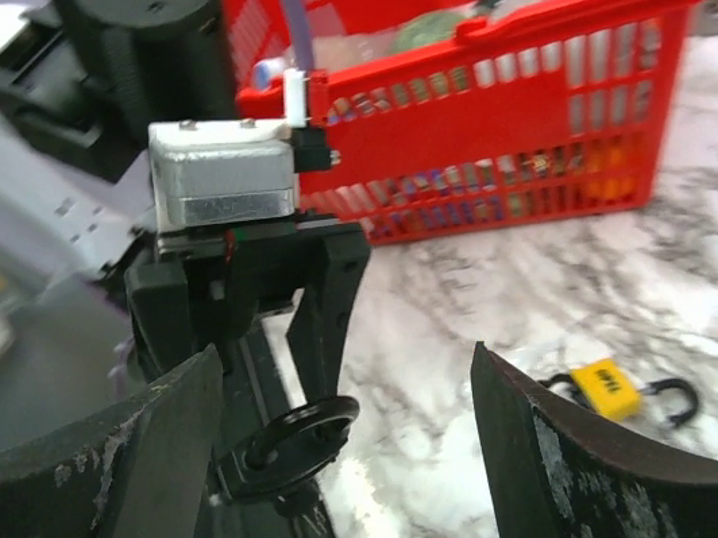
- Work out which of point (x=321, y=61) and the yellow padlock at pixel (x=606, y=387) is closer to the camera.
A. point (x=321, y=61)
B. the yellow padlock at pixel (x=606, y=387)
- B
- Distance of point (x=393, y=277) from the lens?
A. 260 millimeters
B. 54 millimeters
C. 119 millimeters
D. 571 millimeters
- D
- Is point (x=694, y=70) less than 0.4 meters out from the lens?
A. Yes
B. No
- B
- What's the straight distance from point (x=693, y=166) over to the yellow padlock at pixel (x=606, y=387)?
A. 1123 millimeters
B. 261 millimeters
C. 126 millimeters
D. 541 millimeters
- B
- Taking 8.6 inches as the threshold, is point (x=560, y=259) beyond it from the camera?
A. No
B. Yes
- B
